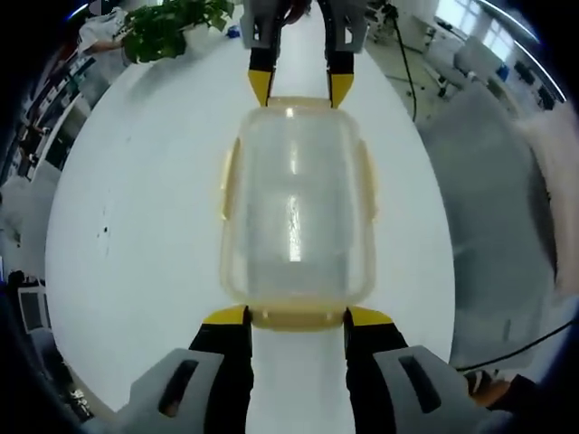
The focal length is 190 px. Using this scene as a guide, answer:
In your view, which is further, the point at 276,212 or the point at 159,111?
the point at 159,111

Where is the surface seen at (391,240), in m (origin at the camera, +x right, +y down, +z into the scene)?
(0.121, 0.029, 0.221)

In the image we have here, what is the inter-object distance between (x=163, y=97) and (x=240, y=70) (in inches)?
8.03

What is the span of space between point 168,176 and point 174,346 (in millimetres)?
251

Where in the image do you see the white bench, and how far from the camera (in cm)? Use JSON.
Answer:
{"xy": [136, 226], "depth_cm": 22.4}

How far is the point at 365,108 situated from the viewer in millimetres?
288

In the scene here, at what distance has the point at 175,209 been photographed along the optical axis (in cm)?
23.2

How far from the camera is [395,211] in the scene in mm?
232

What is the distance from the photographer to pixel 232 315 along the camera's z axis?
0.09m

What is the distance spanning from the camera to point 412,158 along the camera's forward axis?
0.846 ft

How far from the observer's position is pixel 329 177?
20.3cm

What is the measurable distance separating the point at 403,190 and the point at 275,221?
0.613 ft

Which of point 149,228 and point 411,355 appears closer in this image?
point 411,355

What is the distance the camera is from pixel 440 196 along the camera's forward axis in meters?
0.24

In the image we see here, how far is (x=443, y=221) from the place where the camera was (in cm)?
22.8

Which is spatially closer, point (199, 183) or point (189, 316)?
point (189, 316)

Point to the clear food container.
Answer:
(296, 203)

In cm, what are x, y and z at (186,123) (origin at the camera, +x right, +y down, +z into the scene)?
(-20.0, -17.2, 28.0)

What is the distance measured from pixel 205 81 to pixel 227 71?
5.5 cm
